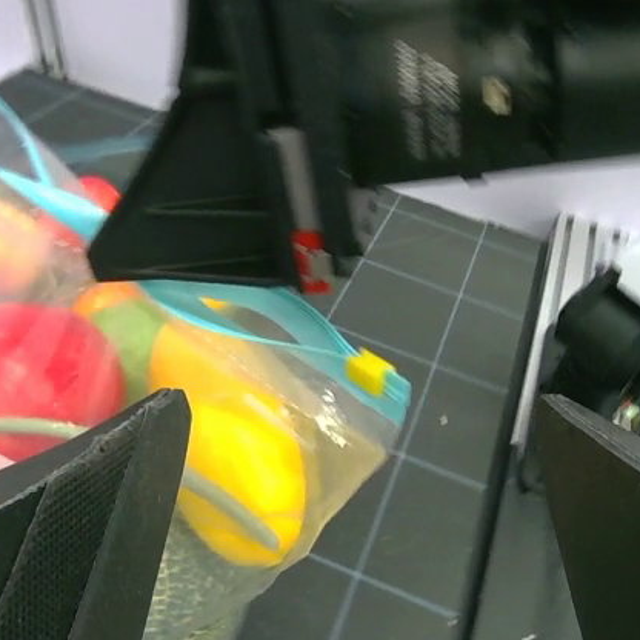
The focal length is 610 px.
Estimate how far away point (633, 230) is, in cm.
74.3
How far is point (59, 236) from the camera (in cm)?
20.9
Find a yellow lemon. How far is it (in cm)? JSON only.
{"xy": [242, 454], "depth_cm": 20.1}
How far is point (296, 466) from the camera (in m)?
0.20
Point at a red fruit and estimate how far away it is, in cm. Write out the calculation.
Position in the image: (6, 359)
Edge pixels: (11, 416), (19, 304)
Span in the image = sqrt((19 - 11)^2 + (416 - 304)^2) = 112 px
Real span: about 4.0 cm
Depth = focal length * real span / span in the image = 610 * 4.0 / 112 = 21.8 cm
